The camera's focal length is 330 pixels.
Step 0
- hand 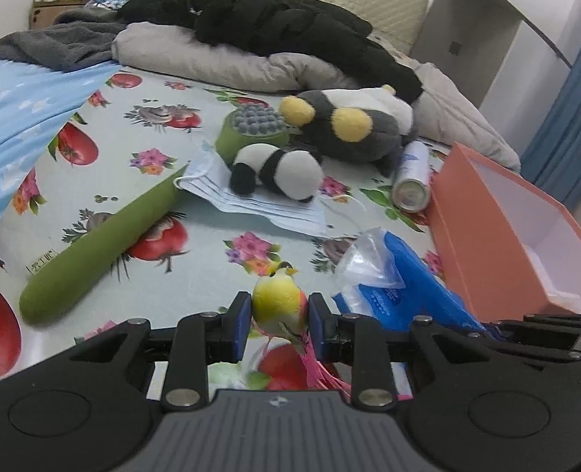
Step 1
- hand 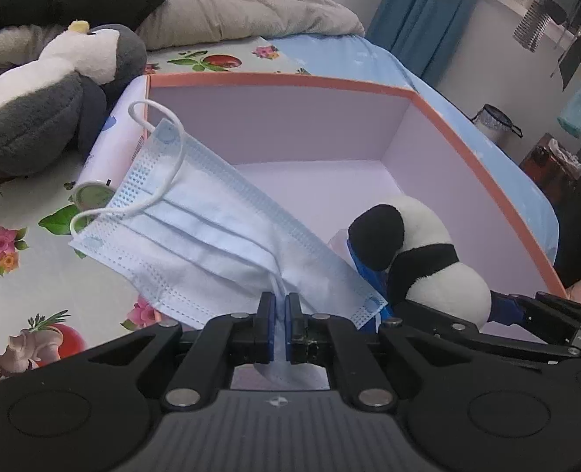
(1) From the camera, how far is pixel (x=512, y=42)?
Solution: 140.6 cm.
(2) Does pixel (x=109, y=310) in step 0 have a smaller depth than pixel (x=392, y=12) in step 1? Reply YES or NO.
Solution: YES.
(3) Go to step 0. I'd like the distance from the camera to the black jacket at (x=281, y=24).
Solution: 64.4 cm.
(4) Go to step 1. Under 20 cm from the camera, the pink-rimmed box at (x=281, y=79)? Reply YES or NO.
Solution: NO.
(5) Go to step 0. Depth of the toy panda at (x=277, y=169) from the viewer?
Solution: 37.5 cm.
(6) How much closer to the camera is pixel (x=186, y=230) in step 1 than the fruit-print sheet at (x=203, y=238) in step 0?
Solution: 16.7 cm.
